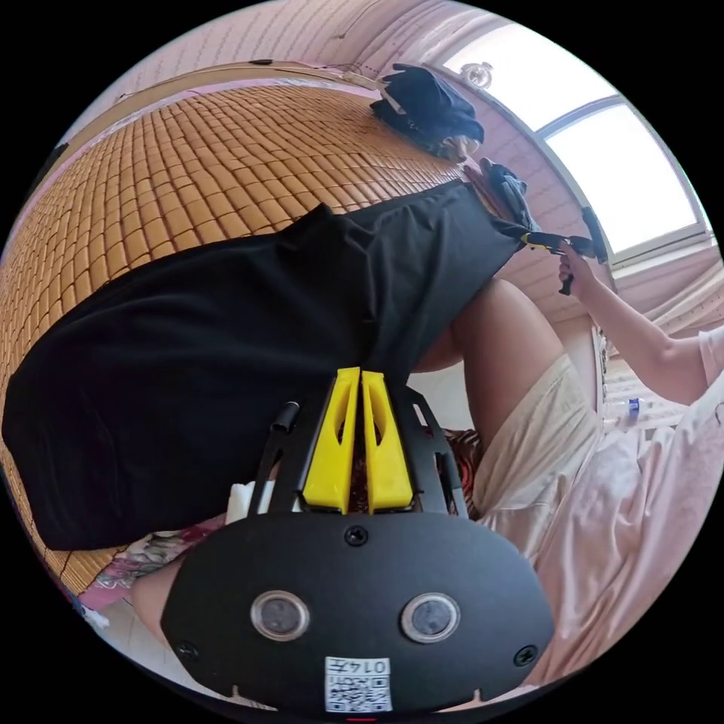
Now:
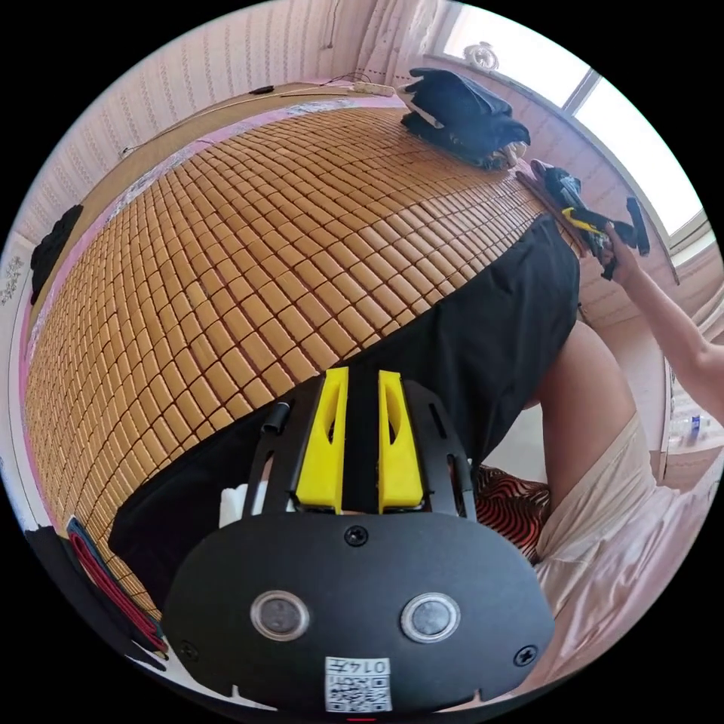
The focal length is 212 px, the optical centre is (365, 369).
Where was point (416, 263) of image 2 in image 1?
[341, 185]
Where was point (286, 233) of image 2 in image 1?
[235, 152]
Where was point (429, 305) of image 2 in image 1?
[345, 212]
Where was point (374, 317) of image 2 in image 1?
[290, 208]
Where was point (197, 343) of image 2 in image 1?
[128, 219]
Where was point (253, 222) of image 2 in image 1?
[209, 144]
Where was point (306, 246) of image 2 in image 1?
[248, 161]
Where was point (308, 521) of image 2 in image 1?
on the gripper
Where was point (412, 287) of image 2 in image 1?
[333, 198]
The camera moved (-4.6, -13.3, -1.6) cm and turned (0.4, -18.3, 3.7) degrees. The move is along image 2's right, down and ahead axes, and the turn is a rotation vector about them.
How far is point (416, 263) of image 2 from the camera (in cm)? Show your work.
Match in image 1: (341, 185)
Lens distortion: too large to triangulate
Depth ≈ 27.5 cm
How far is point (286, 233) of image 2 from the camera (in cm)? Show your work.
Match in image 1: (235, 152)
Lens distortion: too large to triangulate
Depth ≈ 26.5 cm
